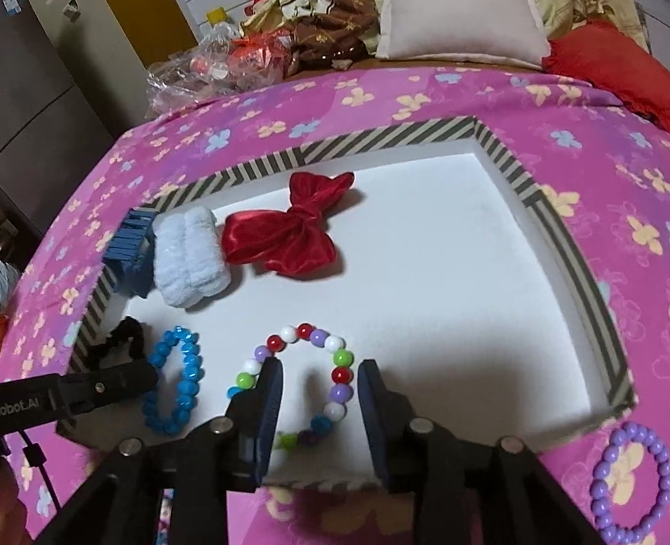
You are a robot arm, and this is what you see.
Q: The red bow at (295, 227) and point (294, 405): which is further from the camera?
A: The red bow at (295, 227), I'd say.
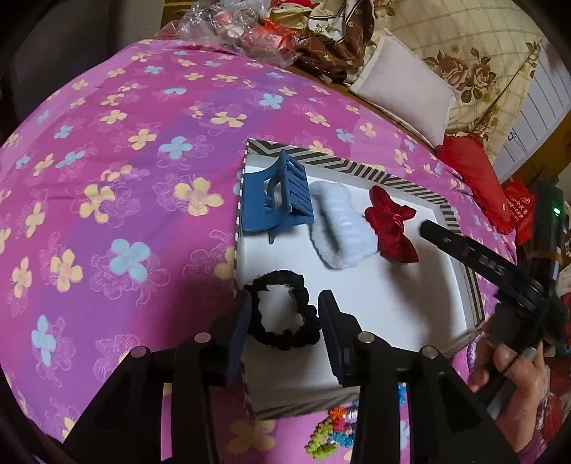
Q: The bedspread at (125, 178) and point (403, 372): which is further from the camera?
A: The bedspread at (125, 178), I'd say.
